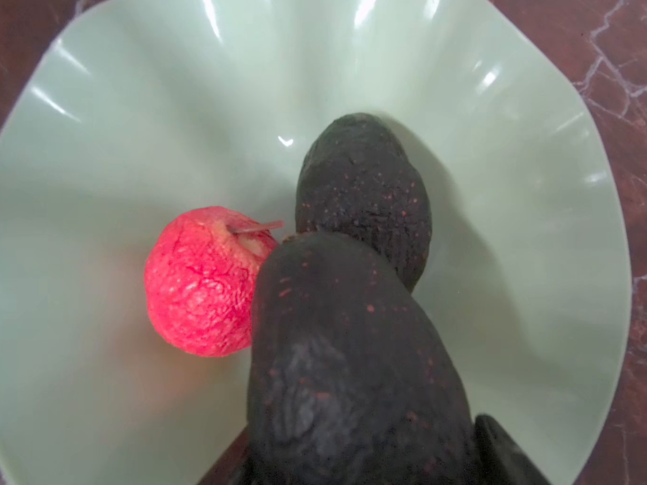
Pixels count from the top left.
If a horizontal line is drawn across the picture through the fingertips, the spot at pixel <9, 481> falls below it.
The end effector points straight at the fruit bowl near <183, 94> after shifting 8 cm to the left and 8 cm up.
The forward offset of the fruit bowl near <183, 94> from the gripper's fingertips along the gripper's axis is 9 cm.
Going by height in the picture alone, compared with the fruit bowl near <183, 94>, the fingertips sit lower.
